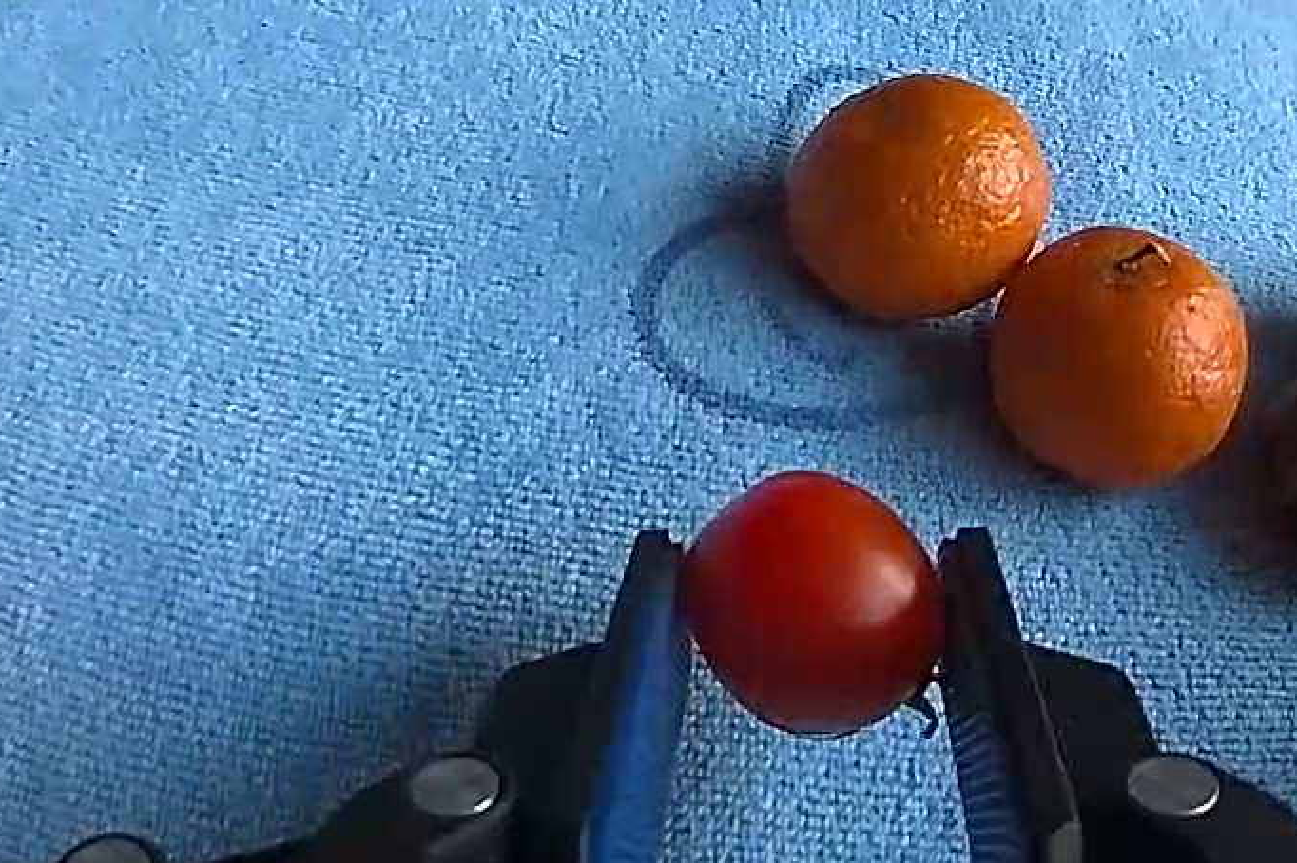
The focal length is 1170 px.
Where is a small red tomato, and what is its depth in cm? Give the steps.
Position in the image: (816, 601)
Edges: (727, 503), (900, 705)
Apparent size = √((900 − 727)² + (705 − 503)²) = 266 px
Physical size ≈ 2.7 cm
Depth = focal length × physical size ÷ apparent size = 1170 × 2.7 ÷ 266 = 11.9 cm
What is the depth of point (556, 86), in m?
0.198
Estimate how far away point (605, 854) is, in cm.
7.4
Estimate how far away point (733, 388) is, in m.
0.168
